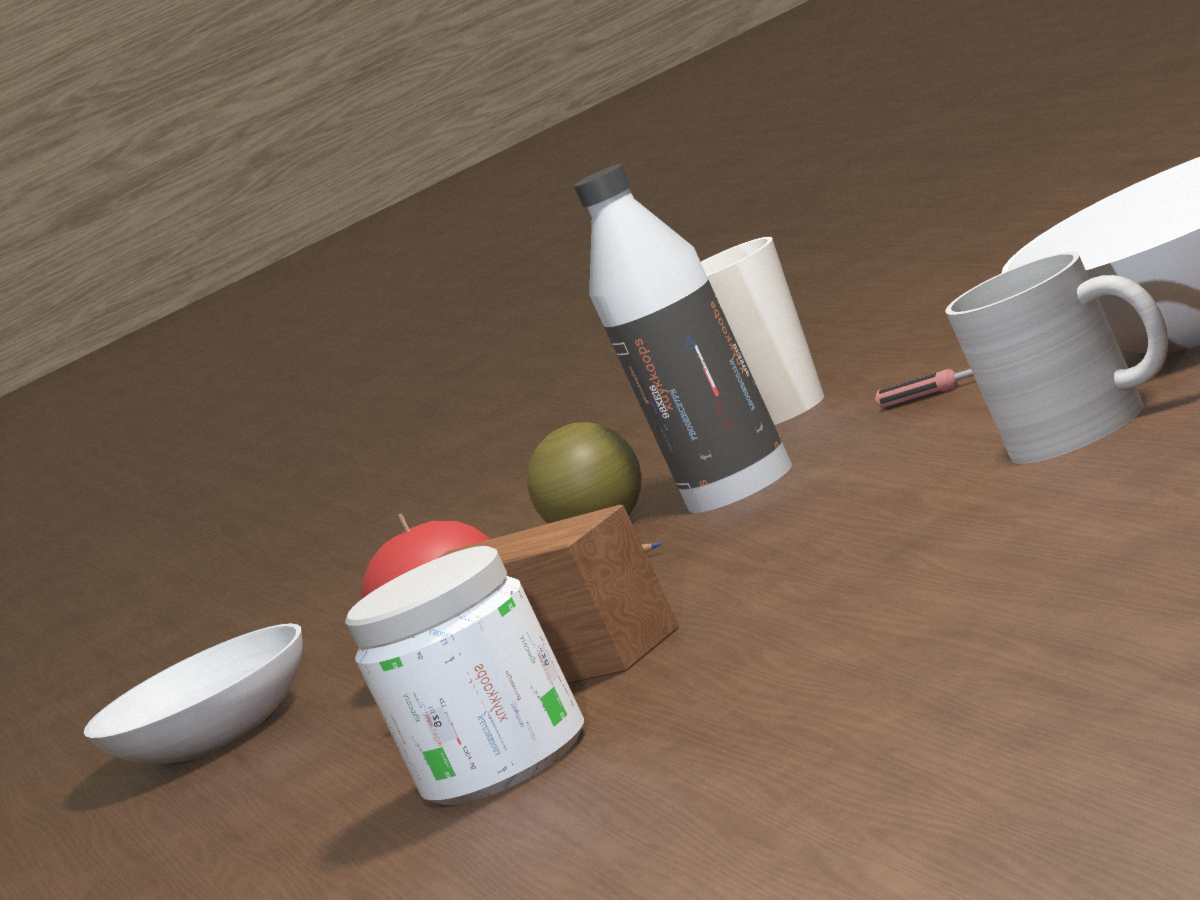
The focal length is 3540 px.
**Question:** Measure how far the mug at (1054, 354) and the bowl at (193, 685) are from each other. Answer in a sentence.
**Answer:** That's roughly 0.58 m.

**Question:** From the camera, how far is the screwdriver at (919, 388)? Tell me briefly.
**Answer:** 2.02 m, roughly.

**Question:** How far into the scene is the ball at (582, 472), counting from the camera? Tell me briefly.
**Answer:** Approximately 2.03 m.

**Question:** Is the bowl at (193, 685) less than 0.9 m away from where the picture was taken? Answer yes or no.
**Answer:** no

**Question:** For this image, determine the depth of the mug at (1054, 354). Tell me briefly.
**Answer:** Roughly 1.75 m from the viewpoint.

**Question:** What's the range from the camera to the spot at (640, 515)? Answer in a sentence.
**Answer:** It's 2.07 m away.

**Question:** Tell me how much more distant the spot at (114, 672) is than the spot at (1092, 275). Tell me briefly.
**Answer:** By about 0.51 m.

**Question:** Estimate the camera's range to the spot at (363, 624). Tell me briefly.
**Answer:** Depth: 1.62 m.

